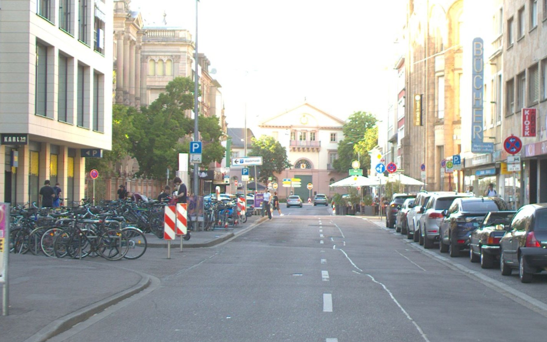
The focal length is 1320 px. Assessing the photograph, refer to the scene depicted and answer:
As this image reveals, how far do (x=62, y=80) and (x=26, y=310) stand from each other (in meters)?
46.2

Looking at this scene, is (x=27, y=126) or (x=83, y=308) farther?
(x=27, y=126)

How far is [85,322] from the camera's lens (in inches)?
612

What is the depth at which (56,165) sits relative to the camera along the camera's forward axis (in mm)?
66971

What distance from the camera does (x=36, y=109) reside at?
56.8 m

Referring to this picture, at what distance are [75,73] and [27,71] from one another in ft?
33.6

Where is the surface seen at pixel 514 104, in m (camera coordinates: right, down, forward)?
(12.31, -3.35, 67.38)

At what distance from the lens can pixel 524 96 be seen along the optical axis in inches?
2541

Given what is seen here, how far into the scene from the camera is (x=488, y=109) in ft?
224

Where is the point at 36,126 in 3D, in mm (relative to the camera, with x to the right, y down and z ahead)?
(-10124, -1882, 56744)

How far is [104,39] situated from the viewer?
236ft

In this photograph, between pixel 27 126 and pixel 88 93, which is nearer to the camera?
pixel 27 126

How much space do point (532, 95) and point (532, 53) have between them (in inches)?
83.0

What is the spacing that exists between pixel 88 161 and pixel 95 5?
9.58 m

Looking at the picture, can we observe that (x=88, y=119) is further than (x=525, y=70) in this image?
Yes

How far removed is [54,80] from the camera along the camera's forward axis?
204ft

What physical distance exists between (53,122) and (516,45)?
2285cm

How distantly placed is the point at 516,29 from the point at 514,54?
1.73 metres

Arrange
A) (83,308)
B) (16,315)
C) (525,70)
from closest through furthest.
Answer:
(16,315)
(83,308)
(525,70)

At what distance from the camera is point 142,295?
65.6 ft

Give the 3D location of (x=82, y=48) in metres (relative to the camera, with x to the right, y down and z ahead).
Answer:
(-9.46, -6.04, 65.73)

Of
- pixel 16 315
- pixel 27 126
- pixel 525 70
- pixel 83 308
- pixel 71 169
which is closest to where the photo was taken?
pixel 16 315

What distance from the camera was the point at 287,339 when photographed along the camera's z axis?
14549 millimetres
